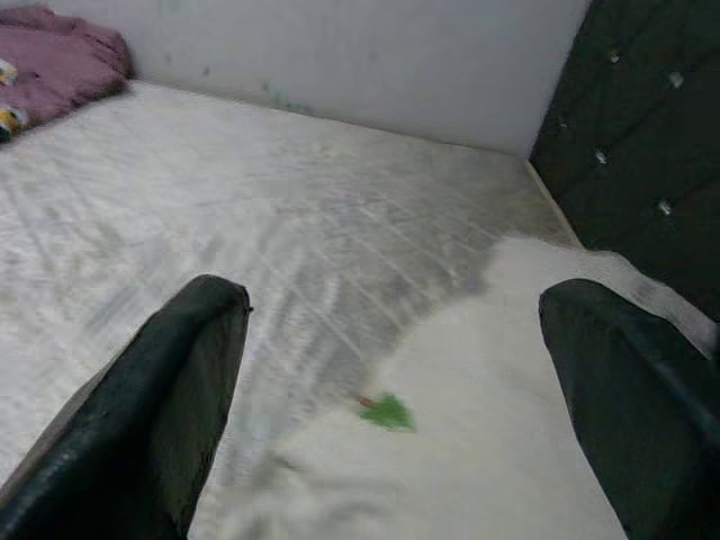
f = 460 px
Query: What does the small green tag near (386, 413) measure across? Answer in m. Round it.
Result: 0.04 m.
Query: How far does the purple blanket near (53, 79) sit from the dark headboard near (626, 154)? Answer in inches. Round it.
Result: 53 in.
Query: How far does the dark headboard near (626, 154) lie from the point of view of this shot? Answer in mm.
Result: 881 mm.
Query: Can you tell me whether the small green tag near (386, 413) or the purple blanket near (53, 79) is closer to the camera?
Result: The small green tag.
